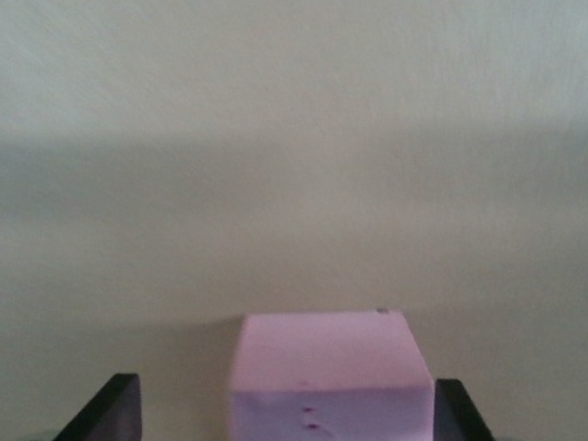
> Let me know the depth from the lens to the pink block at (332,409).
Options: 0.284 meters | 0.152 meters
0.152 meters
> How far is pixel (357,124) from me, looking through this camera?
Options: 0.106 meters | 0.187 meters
0.187 meters
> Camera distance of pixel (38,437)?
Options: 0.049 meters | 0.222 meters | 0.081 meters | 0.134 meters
0.222 meters
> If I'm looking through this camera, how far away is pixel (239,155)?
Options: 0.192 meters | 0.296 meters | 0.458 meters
0.192 meters
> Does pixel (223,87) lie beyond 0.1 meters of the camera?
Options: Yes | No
Yes
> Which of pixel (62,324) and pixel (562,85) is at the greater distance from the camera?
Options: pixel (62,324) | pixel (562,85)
pixel (62,324)
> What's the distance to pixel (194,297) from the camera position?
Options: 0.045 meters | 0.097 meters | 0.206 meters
0.206 meters
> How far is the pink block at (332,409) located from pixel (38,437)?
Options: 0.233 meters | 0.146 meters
0.146 meters
